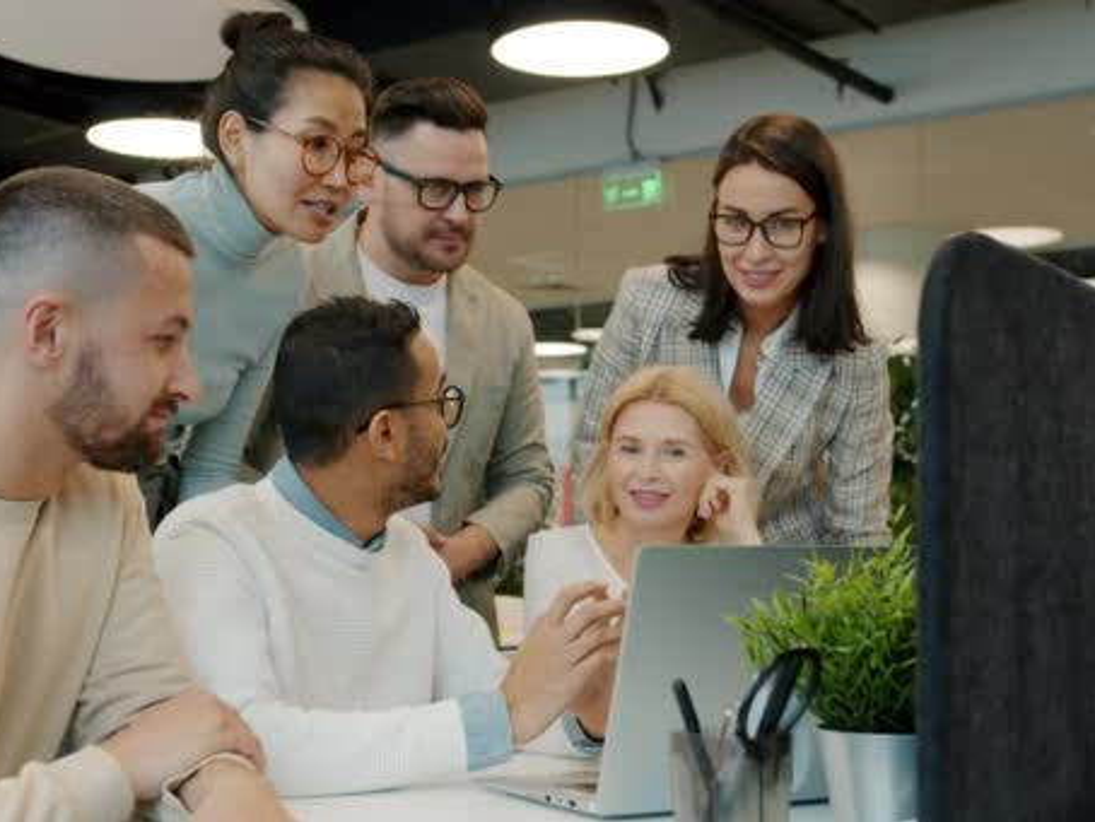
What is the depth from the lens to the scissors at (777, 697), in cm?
108.0
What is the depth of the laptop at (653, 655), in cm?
138.6
